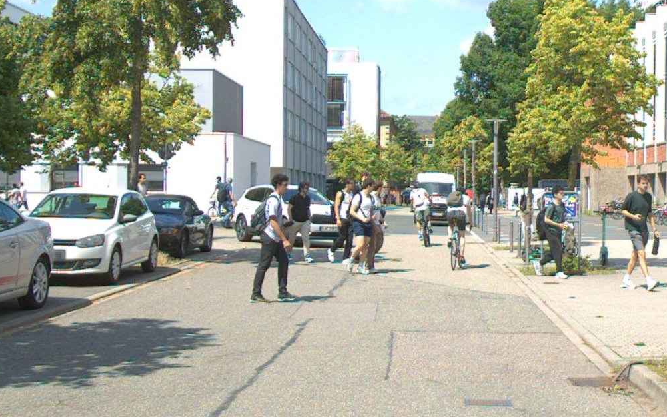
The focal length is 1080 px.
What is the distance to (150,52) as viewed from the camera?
2141 cm

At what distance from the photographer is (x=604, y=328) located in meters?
12.7

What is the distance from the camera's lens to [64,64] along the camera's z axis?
2159 centimetres

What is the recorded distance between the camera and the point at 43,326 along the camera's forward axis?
12.8 metres

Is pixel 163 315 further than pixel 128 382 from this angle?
Yes

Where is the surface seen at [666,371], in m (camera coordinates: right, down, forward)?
(2.83, 1.33, 8.97)

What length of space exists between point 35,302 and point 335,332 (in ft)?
12.7

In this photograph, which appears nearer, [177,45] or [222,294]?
[222,294]

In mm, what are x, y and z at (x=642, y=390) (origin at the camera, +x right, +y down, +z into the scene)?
(2593, 1465, 8840)

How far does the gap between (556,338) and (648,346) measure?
49.8 inches

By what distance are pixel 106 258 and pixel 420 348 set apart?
23.4 feet

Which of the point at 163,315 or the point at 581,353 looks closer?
the point at 581,353

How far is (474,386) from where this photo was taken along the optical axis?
9.08m

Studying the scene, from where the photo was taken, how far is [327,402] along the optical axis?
8303 millimetres

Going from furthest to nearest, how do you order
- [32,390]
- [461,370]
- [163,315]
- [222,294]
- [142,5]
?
1. [142,5]
2. [222,294]
3. [163,315]
4. [461,370]
5. [32,390]

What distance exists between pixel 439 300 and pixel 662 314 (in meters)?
3.51

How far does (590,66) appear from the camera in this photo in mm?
21910

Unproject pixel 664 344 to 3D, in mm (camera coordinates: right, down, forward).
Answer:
(3561, 1404, 11318)

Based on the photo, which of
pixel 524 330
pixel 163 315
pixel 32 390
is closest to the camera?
pixel 32 390

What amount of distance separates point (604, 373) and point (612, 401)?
1.66 m

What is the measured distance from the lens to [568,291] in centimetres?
1769

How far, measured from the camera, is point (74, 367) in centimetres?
1000

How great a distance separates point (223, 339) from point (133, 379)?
2534 mm
